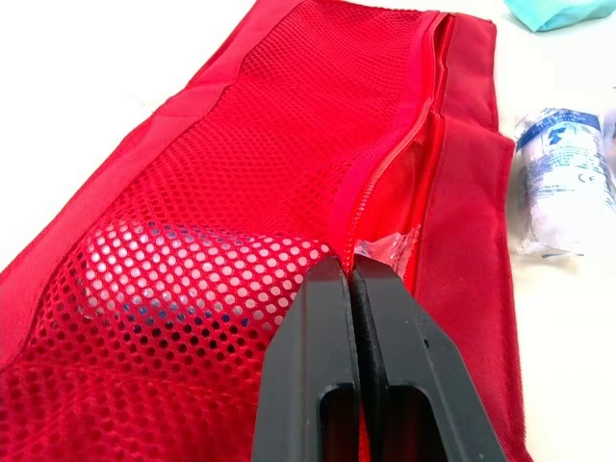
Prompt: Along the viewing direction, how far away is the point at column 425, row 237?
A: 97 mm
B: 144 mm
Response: B

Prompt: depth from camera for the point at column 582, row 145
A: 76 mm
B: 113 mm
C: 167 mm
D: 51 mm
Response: C

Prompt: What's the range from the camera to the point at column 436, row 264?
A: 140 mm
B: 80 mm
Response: A

